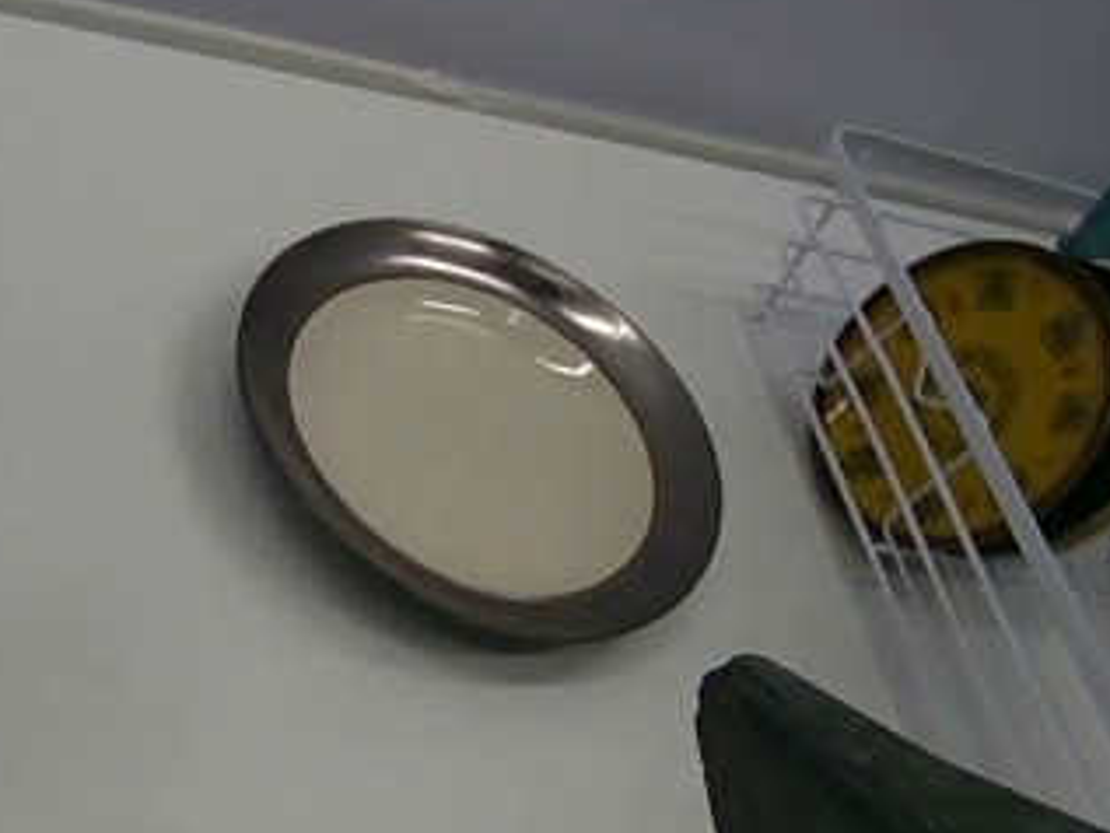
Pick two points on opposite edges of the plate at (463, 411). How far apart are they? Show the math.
Actual span ≈ 21.8 cm
Edges: (261, 281), (698, 572)
Span in the image = √((698 − 261)² + (572 − 281)²) = 525 px
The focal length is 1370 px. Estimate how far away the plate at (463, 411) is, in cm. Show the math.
Distance = focal length × actual span ÷ span in the image = 1370 × 21.8 ÷ 525 = 56.9 cm
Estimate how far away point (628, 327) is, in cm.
64.4
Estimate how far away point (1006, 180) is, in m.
0.921
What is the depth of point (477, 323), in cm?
63.1
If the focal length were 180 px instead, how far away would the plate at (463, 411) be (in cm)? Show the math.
Distance = focal length × actual span ÷ span in the image = 180 × 21.8 ÷ 525 = 7.5 cm
